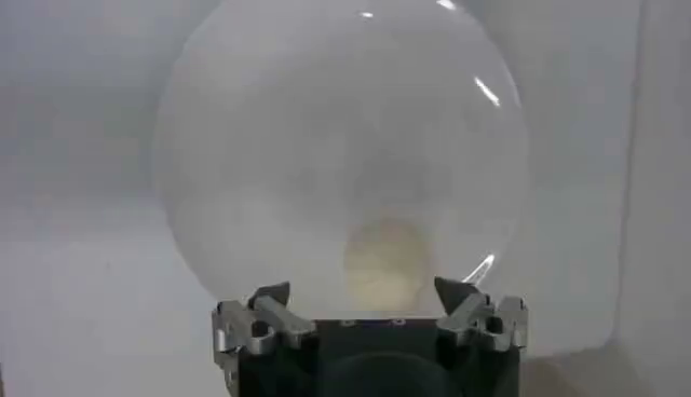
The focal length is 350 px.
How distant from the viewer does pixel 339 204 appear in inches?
12.08

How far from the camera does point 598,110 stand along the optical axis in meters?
0.348

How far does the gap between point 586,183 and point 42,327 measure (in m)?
0.507

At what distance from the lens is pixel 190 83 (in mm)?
262

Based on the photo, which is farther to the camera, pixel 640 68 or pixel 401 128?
pixel 640 68

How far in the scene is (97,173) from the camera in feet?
0.894

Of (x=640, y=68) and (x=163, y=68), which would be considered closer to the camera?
(x=163, y=68)

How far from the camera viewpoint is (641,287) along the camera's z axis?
366 millimetres

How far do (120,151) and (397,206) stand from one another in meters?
0.232

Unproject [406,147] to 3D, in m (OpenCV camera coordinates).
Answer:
(0.052, -0.050, 0.312)

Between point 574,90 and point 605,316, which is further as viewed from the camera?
point 605,316

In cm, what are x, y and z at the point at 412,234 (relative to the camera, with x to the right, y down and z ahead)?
(5.9, 2.8, 32.3)

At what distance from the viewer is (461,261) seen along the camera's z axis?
33.4 centimetres

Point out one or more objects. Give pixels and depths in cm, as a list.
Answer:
- bun [387, 264]: 32.2 cm
- plate [270, 162]: 29.1 cm

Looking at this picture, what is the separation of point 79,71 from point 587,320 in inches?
20.79

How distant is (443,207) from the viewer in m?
0.325

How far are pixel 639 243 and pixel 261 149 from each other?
15.58 inches

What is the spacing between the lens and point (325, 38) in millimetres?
282
